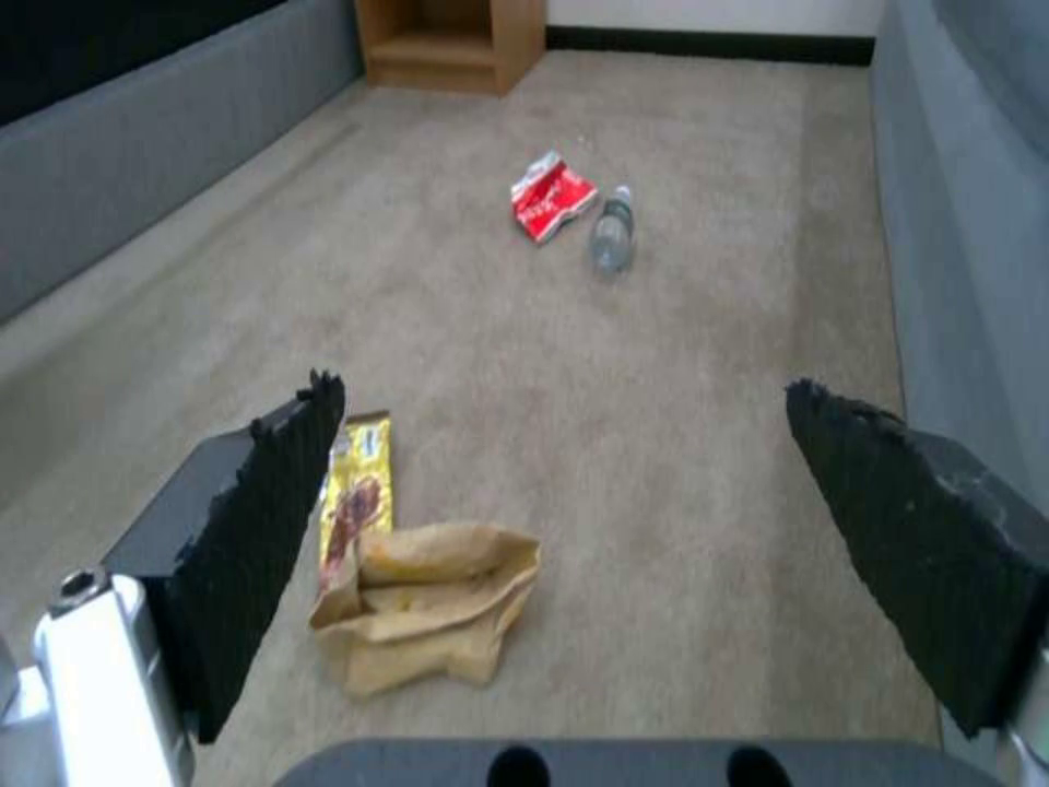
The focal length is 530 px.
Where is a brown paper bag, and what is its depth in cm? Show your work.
Position in the image: (427, 599)
Opposite edges: (311, 618), (525, 598)
Size in pixels = sqrt((525 - 311)**2 + (618 - 598)**2) = 215 px
Real size ~ 16.8 cm
Depth = focal length * real size / size in pixels = 530 * 16.8 / 215 = 41.4 cm
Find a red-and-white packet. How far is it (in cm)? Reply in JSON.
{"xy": [551, 195], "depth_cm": 91.4}
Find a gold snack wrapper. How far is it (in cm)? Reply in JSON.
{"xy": [358, 488], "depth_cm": 55.3}
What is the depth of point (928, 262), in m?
0.514
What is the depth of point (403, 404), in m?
0.654
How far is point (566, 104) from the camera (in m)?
1.260
